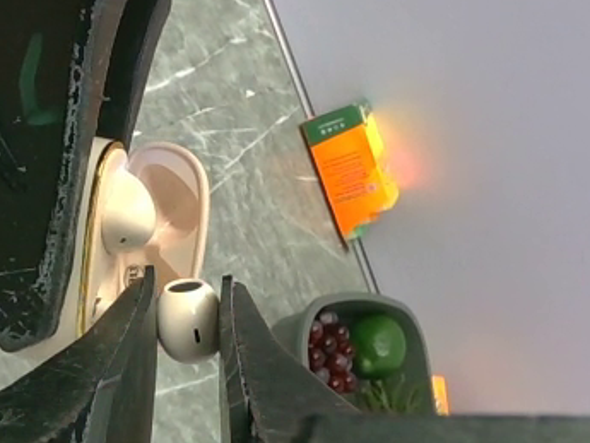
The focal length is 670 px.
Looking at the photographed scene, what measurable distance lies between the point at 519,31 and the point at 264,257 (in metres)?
0.347

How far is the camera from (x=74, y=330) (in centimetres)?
14.2

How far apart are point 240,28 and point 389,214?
29.3 centimetres

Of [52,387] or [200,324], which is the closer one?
[52,387]

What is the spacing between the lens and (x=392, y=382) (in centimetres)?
73.7

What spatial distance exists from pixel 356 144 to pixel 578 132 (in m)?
0.223

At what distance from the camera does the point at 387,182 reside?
79.0 cm

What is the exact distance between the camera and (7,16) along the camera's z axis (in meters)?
0.117

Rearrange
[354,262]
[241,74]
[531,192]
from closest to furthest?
[241,74]
[531,192]
[354,262]

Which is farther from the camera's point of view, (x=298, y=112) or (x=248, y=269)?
(x=298, y=112)

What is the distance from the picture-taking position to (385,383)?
0.730 metres

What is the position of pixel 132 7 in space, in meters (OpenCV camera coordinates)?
(-0.037, -0.048, 0.148)

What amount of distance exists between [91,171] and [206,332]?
0.136 ft

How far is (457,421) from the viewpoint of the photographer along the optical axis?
3.5 centimetres

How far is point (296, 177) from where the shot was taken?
0.757 meters

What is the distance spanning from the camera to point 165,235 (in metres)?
0.159

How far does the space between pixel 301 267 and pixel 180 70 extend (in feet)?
0.800

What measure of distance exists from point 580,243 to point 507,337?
144mm

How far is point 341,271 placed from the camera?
0.794m

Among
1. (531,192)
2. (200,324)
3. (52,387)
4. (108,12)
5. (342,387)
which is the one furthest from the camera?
(531,192)

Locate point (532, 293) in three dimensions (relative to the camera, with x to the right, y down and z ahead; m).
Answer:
(0.263, 0.080, 0.791)

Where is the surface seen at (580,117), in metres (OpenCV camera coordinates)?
(0.284, -0.105, 0.712)

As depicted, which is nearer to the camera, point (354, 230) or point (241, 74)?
point (241, 74)
